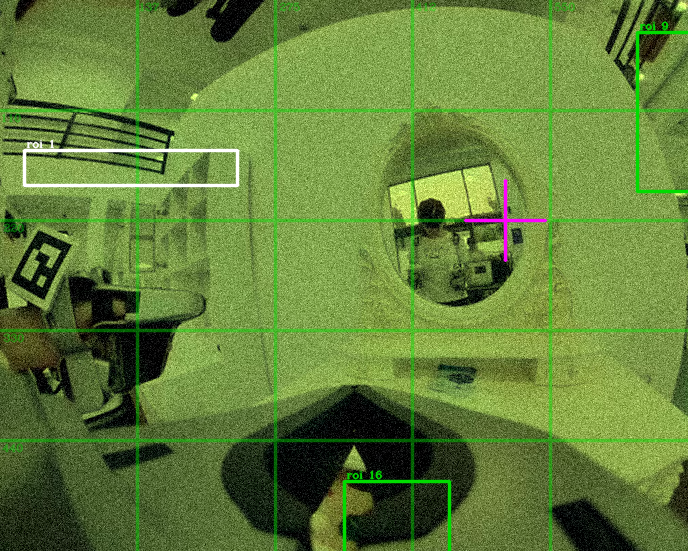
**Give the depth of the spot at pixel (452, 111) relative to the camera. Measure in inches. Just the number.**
20.1

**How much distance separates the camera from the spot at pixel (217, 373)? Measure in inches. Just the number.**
33.4

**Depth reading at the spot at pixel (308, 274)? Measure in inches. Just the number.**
35.5

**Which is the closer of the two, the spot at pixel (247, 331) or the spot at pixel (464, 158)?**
spot at pixel (464, 158)

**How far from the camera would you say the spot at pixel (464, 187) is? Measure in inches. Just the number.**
22.5

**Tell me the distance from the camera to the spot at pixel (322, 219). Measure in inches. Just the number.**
33.5

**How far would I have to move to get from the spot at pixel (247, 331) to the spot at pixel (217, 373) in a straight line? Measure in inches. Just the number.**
10.2

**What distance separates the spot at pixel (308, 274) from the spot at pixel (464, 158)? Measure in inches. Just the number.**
29.1

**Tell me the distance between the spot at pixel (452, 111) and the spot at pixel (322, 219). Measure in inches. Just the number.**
24.2

